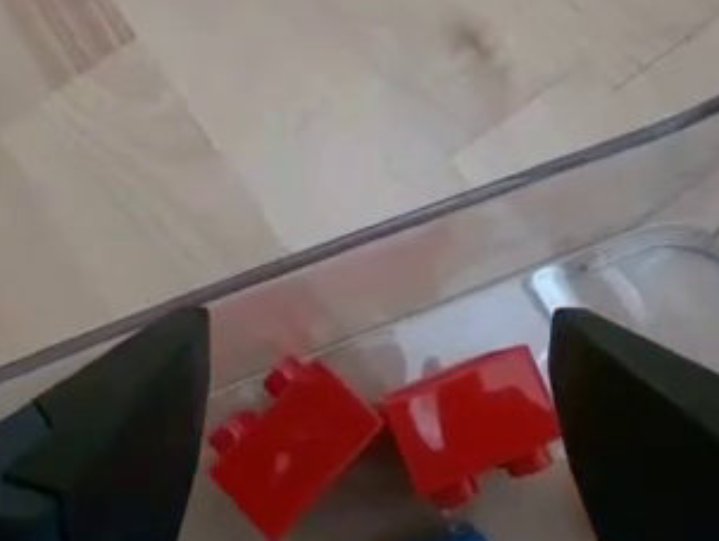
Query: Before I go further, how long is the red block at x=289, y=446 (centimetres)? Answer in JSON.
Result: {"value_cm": 3.2}
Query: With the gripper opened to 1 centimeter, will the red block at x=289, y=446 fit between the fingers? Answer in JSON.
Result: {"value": false}
